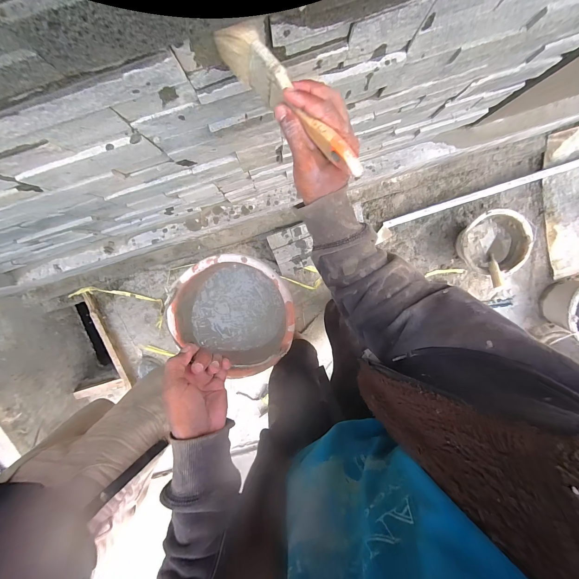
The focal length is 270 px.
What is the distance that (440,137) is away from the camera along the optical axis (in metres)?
0.877

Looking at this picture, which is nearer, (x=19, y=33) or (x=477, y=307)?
(x=19, y=33)

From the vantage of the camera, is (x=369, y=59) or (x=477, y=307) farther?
(x=369, y=59)

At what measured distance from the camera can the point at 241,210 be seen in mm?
919

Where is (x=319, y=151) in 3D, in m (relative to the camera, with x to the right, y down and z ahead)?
(0.032, -0.146, 0.290)

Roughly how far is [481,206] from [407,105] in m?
0.822

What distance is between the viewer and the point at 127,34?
0.746ft

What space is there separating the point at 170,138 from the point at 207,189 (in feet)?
1.012

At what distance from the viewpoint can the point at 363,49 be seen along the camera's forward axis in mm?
353

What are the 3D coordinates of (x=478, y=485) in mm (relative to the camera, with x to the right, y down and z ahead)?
(123, 128, 179)

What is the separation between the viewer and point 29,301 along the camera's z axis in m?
1.121

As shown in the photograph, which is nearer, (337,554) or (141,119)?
(337,554)

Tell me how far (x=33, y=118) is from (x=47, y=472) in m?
0.616

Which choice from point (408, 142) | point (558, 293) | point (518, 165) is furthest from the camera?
point (558, 293)

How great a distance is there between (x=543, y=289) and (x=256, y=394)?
4.502ft

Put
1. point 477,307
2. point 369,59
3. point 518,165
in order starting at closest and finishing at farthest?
point 477,307
point 369,59
point 518,165

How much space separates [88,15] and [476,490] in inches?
16.98

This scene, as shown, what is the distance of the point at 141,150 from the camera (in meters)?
0.423

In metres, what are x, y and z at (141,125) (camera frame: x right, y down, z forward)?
(-0.200, -0.222, 0.370)

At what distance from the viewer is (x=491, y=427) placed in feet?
0.610

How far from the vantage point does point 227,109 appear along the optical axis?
397 mm

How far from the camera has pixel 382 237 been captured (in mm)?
1139

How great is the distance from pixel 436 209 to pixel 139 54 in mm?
1184
